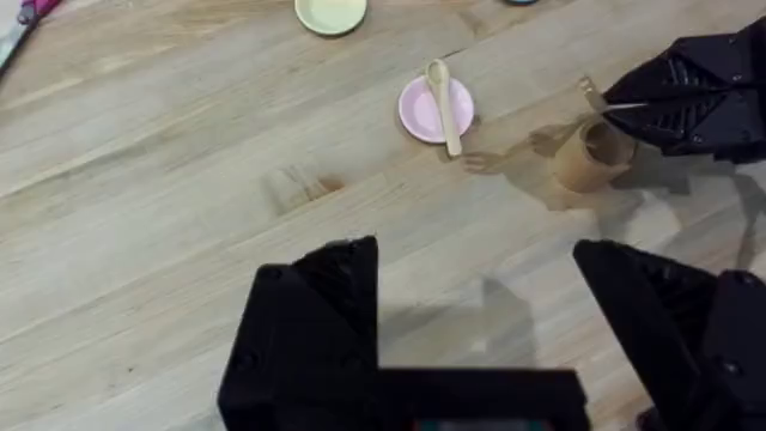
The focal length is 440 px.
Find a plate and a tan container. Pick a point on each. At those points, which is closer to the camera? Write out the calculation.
Plate: at (419, 115), depth ≈ 46.6 cm
Tan container: at (587, 165), depth ≈ 40.3 cm
Comparison: 40.3 < 46.6
Closer: tan container
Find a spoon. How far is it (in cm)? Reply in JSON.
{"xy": [437, 72], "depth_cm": 46.4}
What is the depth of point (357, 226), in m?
0.437
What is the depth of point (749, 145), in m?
0.326
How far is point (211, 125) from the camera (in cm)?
46.1
